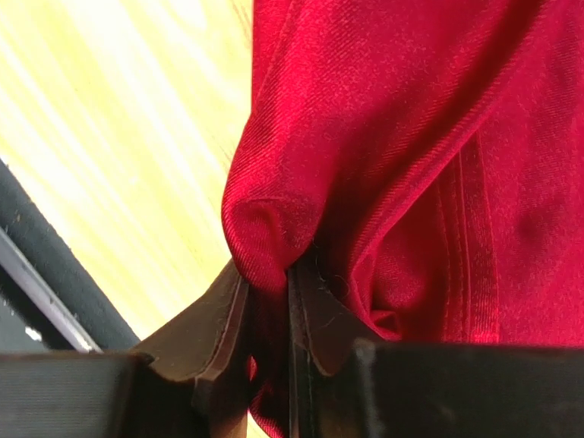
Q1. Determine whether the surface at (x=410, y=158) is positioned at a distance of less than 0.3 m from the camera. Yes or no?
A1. yes

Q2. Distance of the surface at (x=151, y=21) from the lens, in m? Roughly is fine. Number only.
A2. 0.13

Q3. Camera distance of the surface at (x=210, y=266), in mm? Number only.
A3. 171

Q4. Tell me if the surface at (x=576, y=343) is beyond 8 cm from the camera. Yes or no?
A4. yes

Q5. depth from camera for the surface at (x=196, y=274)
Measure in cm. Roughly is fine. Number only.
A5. 17

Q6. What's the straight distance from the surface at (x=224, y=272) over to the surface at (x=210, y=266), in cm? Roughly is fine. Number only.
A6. 5

